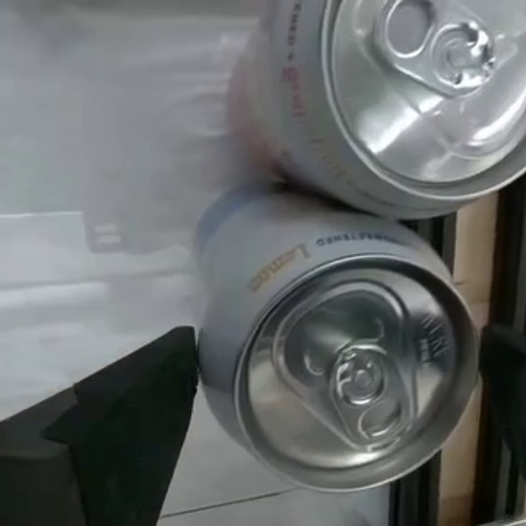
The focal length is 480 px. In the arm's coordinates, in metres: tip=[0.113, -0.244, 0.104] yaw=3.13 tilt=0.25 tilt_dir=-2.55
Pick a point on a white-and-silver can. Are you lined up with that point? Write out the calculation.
White-and-silver can: pixel (341, 348)
Where the gripper would land: (345, 344)
Offset right in the image ~ -0.004 m
Offset up in the image ~ 0.004 m
Image right, in the arm's axes = (cos(yaw), sin(yaw)) = (cos(3.13), sin(3.13)) = (-1.000, 0.012)
Image up, in the arm's axes = (-sin(yaw), cos(yaw)) = (-0.012, -1.000)
Move = offset right * image right + offset up * image up = -0.004 * (-1.000, 0.012) + 0.004 * (-0.012, -1.000) = (0.004, -0.004) m
New position = tip + move = (0.113, -0.244) + (0.004, -0.004) = (0.117, -0.248) m
Distance to move = sqrt(0.004**2 + (-0.004)**2) = 0.006 m
Lined up (within 0.02 m)? 0.006 < 0.02, so yes
